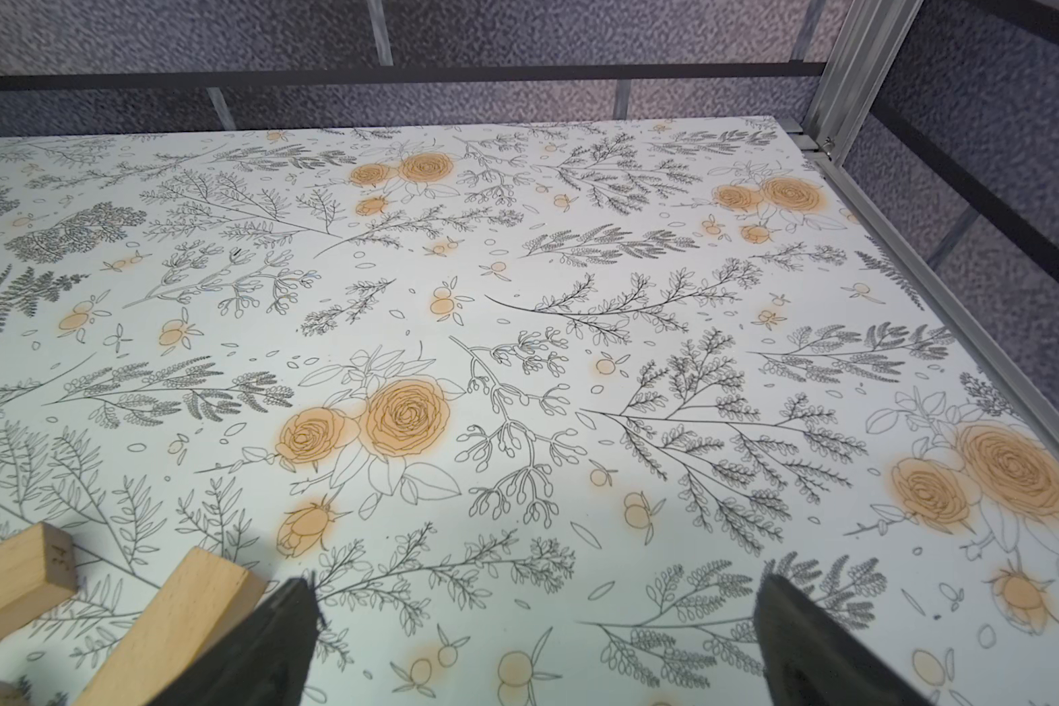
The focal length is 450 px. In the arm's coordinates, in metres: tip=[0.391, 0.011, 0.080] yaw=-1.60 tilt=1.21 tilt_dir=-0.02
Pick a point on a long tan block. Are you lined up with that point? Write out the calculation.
Long tan block: pixel (4, 604)
Spot straight below the gripper: (533, 668)
Gap right in the image ~ -0.171 m
Gap up in the image ~ 0.013 m
Image right, in the arm's axes = (cos(yaw), sin(yaw)) = (cos(-1.60), sin(-1.60)) = (-0.029, -1.000)
Image up, in the arm's axes = (-sin(yaw), cos(yaw)) = (1.000, -0.029)
Move = gap right * image right + gap up * image up = -0.171 * (-0.029, -1.000) + 0.013 * (1.000, -0.029) = (0.018, 0.171) m
New position = tip + move = (0.391, 0.011) + (0.018, 0.171) = (0.409, 0.182) m
Length of the move = sqrt(0.018**2 + 0.171**2) = 0.172 m
Lined up (within 0.02 m)? 0.172 >= 0.02, so no
